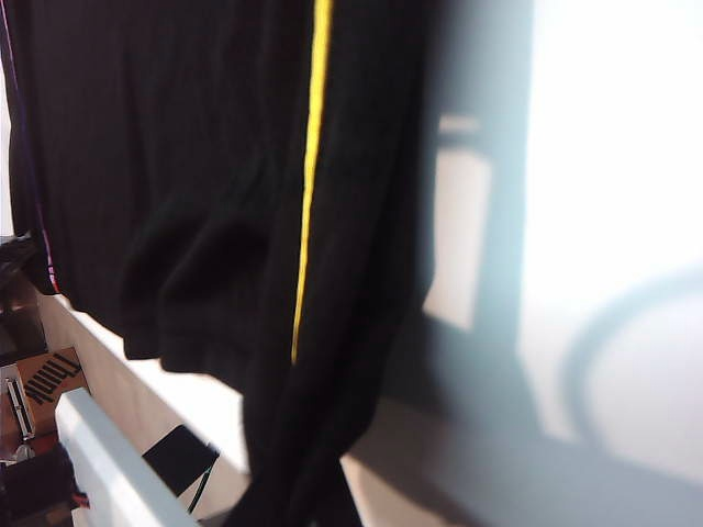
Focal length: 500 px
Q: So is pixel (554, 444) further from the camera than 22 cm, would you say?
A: No
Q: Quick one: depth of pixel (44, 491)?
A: Somewhere near 51.7 cm.
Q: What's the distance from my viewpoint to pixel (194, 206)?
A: Its depth is about 18.7 cm.
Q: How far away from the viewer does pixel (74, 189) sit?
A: Its depth is about 30.1 cm.
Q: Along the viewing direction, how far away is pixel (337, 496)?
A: It's about 8.0 cm away.
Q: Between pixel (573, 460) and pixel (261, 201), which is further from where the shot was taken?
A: Probably pixel (261, 201).
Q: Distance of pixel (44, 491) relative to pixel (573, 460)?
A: Looks like 59.3 cm.
